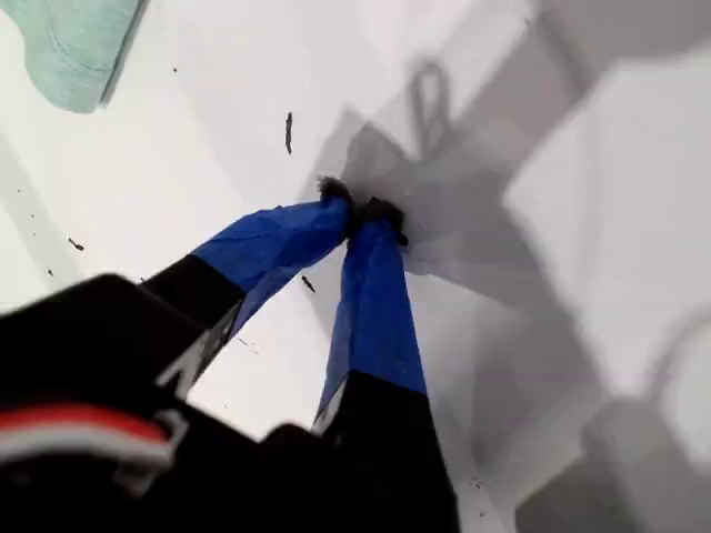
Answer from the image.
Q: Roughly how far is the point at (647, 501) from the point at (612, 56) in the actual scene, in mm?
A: 111
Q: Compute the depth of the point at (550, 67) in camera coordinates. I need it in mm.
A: 117
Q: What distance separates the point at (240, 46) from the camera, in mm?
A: 161
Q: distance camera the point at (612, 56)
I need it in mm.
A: 110
